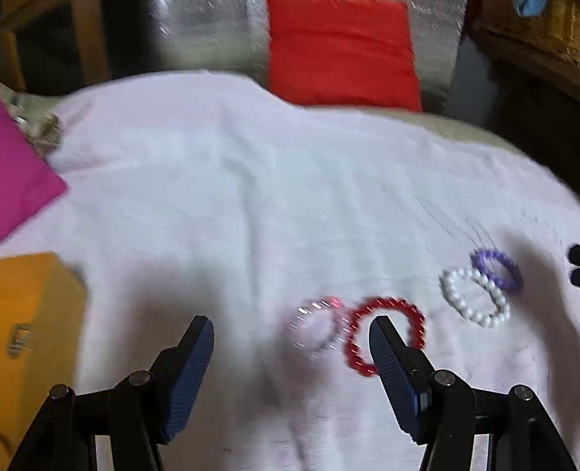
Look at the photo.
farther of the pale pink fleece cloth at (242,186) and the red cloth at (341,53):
the red cloth
